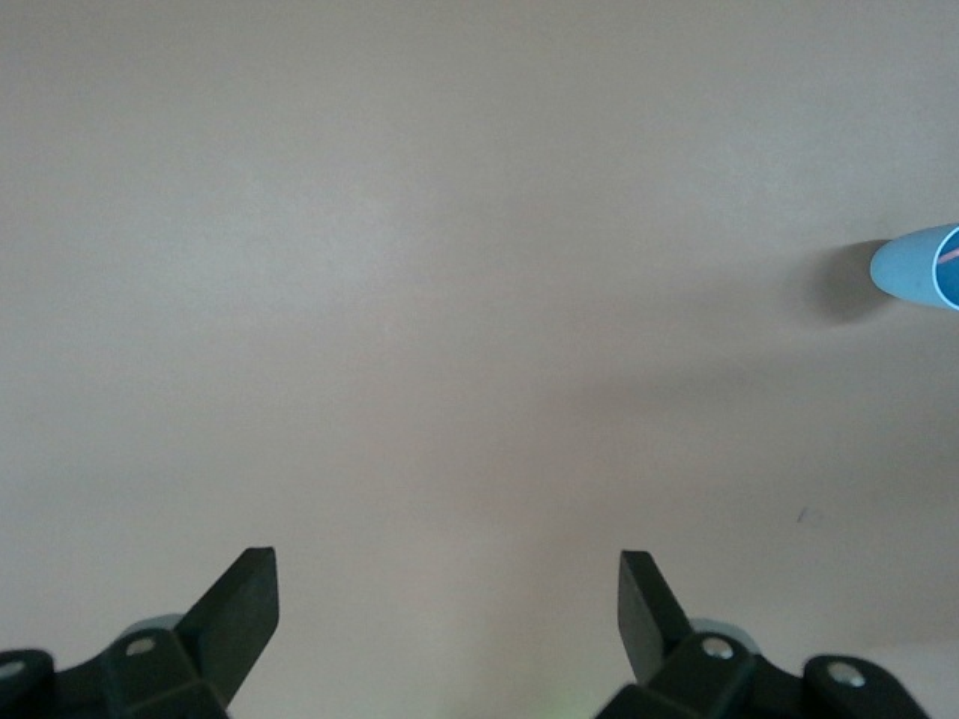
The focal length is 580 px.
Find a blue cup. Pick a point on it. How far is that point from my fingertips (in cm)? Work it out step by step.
Where the fingertips would meet: at (447, 585), depth: about 16.4 cm
Blue cup: at (914, 268), depth: about 51.7 cm
Forward = object depth - fingertip depth = 51.7 - 16.4 = 35.3 cm
Right of the fingertips: about 39.7 cm
Down from the fingertips: about -15.0 cm
Total distance = sqrt(forward^2 + right^2 + down^2) = sqrt(35.3^2 + 39.7^2 + (-15.0)^2) = 55.2 cm
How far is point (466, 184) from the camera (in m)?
0.578
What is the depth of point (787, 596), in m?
0.645
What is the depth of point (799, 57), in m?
0.554
